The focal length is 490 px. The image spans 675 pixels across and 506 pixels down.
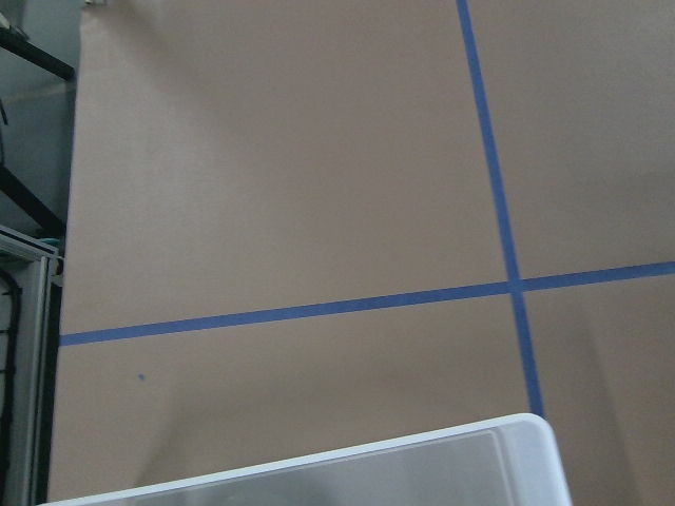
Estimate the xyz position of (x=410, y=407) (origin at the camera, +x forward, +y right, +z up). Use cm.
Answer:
(38.4, 5.7, -11.9)

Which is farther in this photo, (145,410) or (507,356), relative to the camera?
(145,410)

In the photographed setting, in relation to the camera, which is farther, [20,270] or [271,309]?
[20,270]

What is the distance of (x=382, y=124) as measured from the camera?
1.481ft

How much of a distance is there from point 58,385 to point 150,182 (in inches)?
7.82

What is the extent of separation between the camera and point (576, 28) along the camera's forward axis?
1.474 feet

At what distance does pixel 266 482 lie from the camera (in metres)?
0.383

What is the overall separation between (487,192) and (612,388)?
0.181 m

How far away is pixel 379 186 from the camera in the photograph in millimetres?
436

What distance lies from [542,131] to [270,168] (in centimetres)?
24.4

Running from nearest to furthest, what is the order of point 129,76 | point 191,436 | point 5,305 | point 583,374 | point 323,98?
point 583,374 → point 191,436 → point 323,98 → point 129,76 → point 5,305

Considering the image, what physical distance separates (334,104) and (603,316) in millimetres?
295

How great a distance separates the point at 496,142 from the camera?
43.2cm

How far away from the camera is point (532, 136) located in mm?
428

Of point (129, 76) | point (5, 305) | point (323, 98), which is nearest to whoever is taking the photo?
point (323, 98)

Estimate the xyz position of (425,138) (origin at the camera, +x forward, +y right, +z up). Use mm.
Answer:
(442, 79, 106)

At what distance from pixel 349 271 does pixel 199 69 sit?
0.263 meters

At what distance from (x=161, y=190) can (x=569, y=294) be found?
1.216ft

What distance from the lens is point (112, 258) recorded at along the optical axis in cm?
45.3

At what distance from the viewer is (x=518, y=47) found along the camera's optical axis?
0.453 m

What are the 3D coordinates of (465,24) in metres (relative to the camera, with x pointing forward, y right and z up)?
(0.467, 0.122, 0.220)

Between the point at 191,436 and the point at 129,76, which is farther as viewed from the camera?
the point at 129,76

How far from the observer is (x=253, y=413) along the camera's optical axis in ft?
1.312
